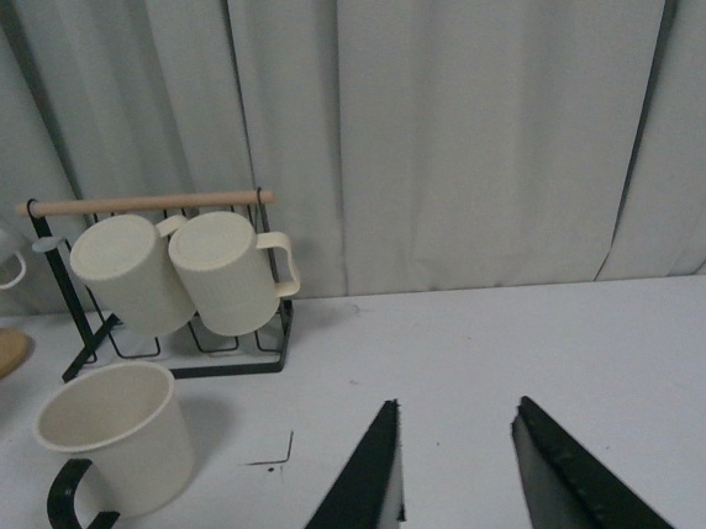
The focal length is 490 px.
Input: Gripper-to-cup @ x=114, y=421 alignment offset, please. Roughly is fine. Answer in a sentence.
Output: Slide 10 inches left and 9 inches down.
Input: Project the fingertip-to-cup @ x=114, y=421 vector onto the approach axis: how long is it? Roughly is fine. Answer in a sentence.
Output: That'd be 9 inches.
